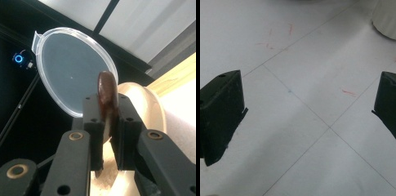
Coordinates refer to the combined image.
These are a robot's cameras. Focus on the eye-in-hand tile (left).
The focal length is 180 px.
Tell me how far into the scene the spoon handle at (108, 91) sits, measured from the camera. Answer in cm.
approx. 8.7 cm
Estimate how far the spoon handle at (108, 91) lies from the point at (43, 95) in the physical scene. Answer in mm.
approx. 1309 mm
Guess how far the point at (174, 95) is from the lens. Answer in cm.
approx. 38.3 cm
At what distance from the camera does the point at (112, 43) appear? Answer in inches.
approx. 75.3 in
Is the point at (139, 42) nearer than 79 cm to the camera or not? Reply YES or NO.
NO
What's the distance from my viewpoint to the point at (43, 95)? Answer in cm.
approx. 132.8 cm
